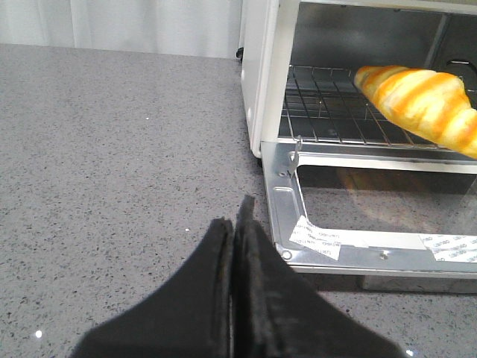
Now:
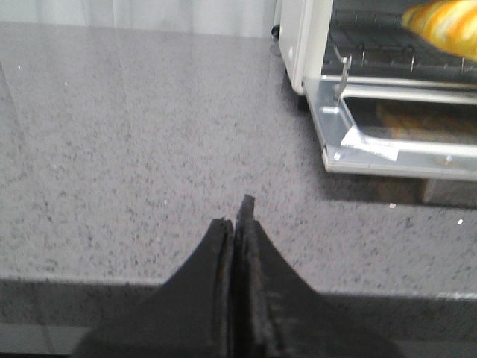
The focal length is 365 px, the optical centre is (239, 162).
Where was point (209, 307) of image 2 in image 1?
on the gripper
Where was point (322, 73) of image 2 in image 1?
[279, 136]
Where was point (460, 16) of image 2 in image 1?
[405, 93]
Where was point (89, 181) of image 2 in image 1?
[49, 280]
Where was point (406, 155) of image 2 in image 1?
[347, 251]
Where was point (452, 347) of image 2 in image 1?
out of view
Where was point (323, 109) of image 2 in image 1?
[276, 189]
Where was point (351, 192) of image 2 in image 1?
hidden
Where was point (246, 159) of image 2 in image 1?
hidden
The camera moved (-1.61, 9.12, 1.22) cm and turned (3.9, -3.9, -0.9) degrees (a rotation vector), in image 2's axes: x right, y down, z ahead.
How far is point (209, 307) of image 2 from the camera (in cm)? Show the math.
Same point in image 1: it moves with the camera, so can't triangulate
Estimated depth ≈ 6.7 cm
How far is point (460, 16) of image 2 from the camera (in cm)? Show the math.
Same point in image 1: (405, 93)
Lens distortion: small
Corrected for the turn = (405, 93) rotated by (-3.9, 3.9, 0.9) degrees = (435, 119)
Parallax in y = 119 - 16 = 103 px
Pixels from centre = 119 - 162 = -43 px
Depth = (focal length * move down - pixels from centre * move ahead) / parallax = (365 * 9.12 - (-43) * 1.22) / 103 = (3328.8 - (-52.46)) / 103 = 3381.26 / 103 = 32.8 cm
